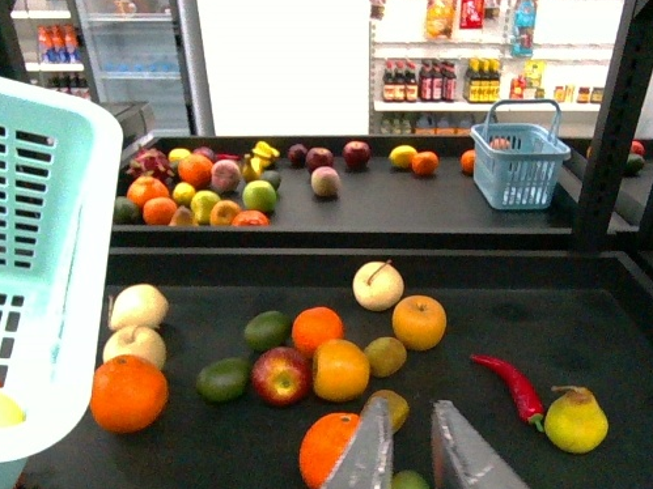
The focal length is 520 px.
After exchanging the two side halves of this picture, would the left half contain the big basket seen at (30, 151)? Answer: no
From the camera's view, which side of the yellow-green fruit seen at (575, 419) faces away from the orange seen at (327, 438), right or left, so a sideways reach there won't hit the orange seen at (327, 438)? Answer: right
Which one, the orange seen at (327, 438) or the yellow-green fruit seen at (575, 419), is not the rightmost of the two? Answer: the orange
